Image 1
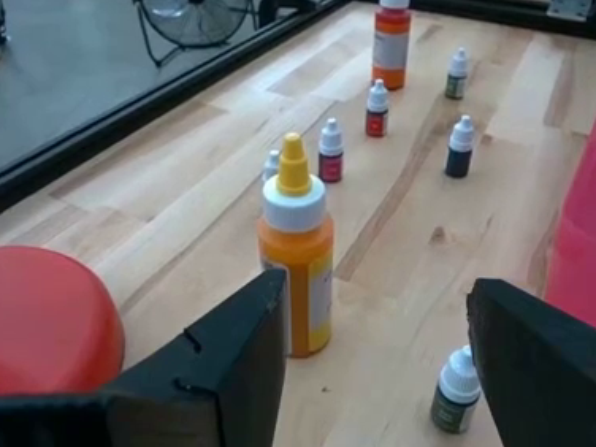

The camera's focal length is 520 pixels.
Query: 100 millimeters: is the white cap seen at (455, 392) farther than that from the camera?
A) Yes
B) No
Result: A
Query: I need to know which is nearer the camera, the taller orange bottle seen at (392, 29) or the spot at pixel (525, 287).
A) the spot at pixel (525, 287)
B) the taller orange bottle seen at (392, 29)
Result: A
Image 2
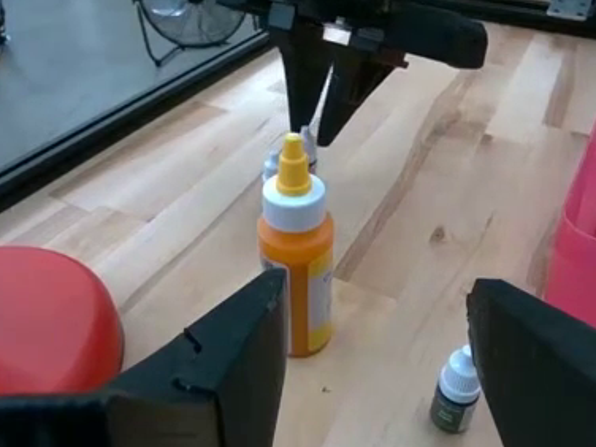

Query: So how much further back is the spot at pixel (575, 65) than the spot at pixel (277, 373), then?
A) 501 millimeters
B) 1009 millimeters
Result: A
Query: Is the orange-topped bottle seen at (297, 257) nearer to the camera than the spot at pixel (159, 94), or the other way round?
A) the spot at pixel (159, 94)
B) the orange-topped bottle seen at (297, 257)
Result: B
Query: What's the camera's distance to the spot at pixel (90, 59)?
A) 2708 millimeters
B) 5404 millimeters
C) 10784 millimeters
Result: A
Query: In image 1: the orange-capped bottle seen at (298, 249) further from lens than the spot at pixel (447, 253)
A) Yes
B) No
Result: B
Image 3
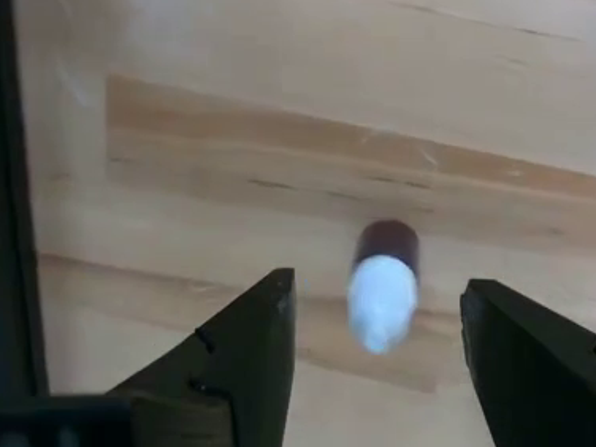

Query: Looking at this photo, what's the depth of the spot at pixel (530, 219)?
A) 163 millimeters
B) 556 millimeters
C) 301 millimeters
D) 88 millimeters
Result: A
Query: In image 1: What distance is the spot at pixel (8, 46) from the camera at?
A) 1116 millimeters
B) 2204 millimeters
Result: B
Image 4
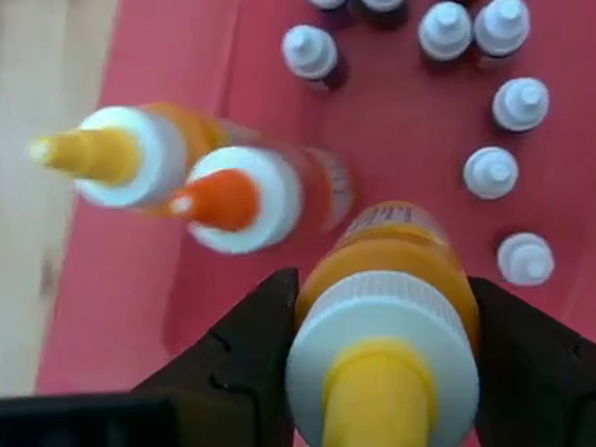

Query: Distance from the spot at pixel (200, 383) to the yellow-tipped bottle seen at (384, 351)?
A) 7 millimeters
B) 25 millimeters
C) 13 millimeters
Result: B
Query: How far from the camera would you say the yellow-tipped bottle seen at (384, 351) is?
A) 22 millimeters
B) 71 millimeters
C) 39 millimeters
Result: B
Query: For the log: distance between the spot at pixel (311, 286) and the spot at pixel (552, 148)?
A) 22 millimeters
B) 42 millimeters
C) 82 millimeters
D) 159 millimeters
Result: D
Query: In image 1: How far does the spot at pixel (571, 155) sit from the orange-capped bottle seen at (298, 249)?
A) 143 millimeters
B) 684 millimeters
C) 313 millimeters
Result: C
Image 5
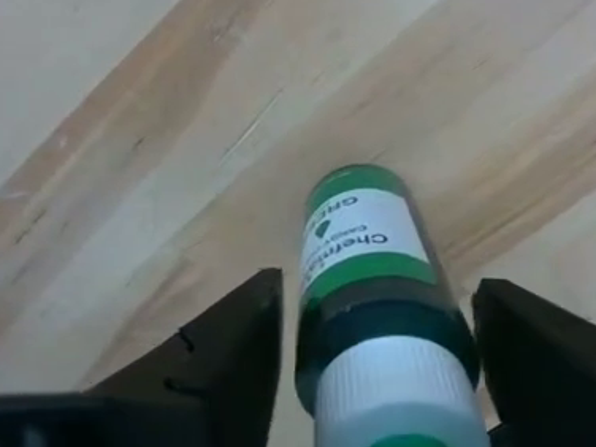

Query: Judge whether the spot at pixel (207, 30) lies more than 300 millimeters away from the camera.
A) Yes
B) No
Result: B
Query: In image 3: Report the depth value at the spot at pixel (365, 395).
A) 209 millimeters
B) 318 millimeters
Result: A
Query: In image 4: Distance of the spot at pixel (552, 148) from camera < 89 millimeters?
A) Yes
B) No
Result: B
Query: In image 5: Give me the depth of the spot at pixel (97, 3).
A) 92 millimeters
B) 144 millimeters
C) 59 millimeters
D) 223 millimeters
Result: B
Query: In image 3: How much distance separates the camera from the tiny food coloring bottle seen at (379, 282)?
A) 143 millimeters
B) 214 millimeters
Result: A
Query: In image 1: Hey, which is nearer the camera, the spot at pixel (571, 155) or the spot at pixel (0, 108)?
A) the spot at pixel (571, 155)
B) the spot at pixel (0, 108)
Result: A
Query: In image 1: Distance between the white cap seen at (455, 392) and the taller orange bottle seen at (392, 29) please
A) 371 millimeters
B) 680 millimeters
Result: A
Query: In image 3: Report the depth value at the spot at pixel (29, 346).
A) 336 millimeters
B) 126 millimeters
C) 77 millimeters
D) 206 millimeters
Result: D
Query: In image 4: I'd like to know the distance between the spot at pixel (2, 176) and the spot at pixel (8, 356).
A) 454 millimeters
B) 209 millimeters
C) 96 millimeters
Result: C
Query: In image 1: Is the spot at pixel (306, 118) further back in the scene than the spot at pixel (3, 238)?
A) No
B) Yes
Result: B
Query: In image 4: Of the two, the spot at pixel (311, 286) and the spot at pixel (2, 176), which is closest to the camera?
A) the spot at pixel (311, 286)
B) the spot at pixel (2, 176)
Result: A
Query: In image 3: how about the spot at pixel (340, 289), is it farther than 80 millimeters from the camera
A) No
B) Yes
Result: B
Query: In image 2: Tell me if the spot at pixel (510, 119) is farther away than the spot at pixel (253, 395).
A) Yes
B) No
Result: A
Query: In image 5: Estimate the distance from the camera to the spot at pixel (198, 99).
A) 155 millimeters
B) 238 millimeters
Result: A
